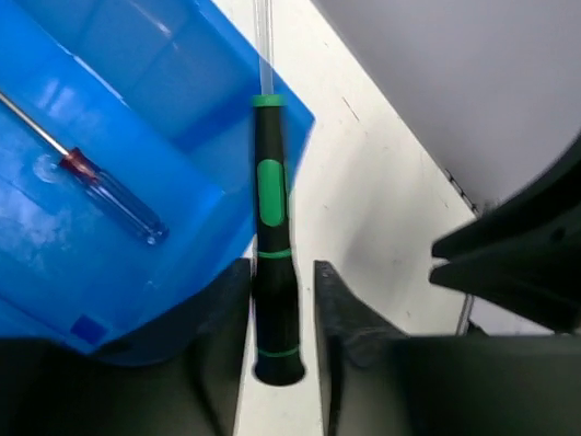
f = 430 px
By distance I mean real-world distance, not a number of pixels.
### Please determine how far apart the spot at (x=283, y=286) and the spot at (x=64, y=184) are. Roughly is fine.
177 mm

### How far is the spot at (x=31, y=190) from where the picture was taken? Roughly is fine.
238 mm

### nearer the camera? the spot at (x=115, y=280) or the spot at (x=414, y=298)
The spot at (x=115, y=280)

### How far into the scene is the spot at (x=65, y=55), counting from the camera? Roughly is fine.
258 mm

